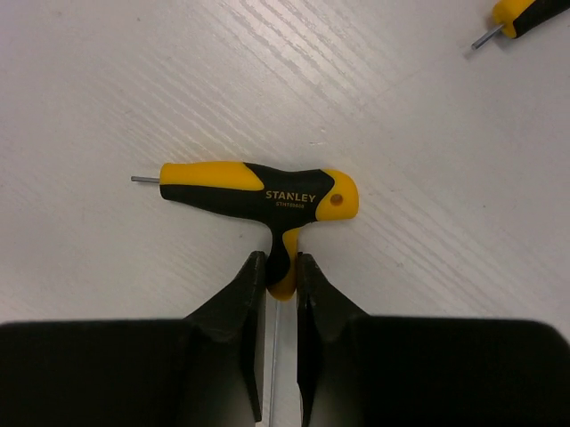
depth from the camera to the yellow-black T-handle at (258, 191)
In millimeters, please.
133 millimeters, roughly.
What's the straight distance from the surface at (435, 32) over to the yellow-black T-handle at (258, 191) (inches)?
Estimated: 3.7 inches.
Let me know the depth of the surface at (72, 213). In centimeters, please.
It's about 14.7 centimeters away.
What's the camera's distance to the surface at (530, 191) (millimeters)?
The depth is 147 millimeters.
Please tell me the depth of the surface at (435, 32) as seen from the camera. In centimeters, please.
The surface at (435, 32) sits about 13.6 centimeters away.
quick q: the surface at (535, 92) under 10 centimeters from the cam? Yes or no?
no
